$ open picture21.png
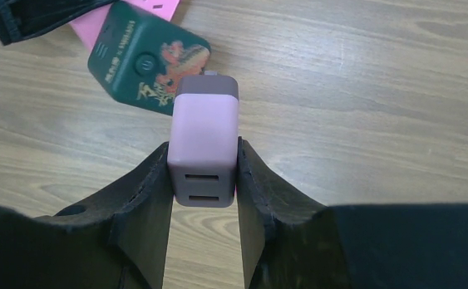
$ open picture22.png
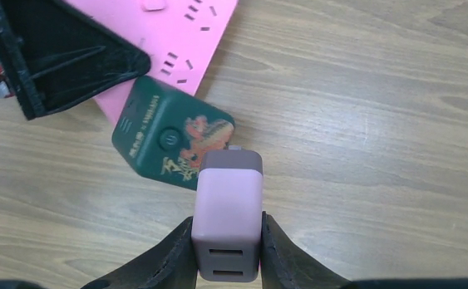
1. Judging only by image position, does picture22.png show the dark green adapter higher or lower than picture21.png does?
lower
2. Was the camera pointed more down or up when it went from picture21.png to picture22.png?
up
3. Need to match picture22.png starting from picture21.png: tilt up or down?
up
